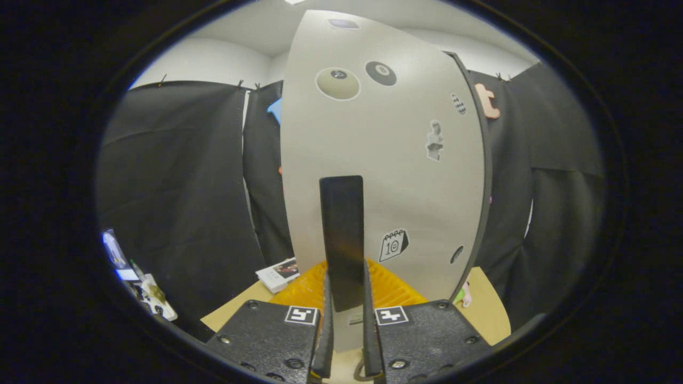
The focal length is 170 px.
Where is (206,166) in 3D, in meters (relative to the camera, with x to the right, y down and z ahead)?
(-0.865, -0.228, 0.802)

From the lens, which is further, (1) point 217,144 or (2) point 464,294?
(1) point 217,144

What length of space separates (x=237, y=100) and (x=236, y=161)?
546mm

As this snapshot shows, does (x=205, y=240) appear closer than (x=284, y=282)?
No

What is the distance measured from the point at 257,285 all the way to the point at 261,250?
0.458 m

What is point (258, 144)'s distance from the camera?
3.271ft

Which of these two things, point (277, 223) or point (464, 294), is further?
point (277, 223)

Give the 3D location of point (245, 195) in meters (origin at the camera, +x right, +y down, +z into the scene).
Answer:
(-0.669, -0.026, 1.021)

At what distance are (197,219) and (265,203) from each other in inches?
19.13

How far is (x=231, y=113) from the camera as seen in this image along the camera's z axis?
34.43 inches

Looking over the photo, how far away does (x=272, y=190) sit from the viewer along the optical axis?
1.009 meters

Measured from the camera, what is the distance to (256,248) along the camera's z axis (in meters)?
1.066

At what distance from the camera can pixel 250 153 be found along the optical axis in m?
1.012

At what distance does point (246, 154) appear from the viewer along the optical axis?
3.338 feet

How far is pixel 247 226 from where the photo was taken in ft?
3.376

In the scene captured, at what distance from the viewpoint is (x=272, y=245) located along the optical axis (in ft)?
3.537

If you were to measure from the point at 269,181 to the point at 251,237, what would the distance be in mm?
456
